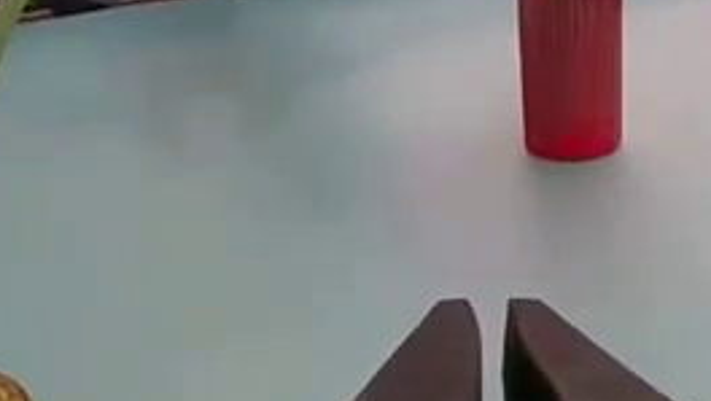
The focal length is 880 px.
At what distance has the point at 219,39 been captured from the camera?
639 millimetres

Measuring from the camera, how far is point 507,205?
396mm

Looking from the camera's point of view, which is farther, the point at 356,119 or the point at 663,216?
the point at 356,119

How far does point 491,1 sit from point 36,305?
403 mm

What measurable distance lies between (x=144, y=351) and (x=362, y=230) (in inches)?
4.31

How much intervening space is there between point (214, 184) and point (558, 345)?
37.5cm

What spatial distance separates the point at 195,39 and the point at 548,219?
35.6 centimetres

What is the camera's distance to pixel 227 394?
0.316 meters

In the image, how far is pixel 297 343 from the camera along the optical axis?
1.095 ft

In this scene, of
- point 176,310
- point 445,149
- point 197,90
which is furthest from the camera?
point 197,90

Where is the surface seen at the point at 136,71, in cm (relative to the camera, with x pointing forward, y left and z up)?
(60.3, 14.8, 8.8)

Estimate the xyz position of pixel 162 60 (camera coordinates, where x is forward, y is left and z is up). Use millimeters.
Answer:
(619, 133, 98)

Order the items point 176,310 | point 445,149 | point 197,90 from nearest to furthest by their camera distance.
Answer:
point 176,310, point 445,149, point 197,90

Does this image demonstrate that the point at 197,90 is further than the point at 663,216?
Yes

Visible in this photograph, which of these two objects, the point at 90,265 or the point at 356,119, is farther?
the point at 356,119

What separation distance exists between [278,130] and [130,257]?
126 millimetres

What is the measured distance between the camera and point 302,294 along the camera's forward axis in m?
0.361

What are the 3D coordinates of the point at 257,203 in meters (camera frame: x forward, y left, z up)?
(0.428, 0.047, -0.001)

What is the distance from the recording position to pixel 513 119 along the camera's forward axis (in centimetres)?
46.7

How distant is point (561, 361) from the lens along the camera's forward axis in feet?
0.277

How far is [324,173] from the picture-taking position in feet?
1.457

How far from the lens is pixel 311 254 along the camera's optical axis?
38.6cm

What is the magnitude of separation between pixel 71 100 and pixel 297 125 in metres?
0.171
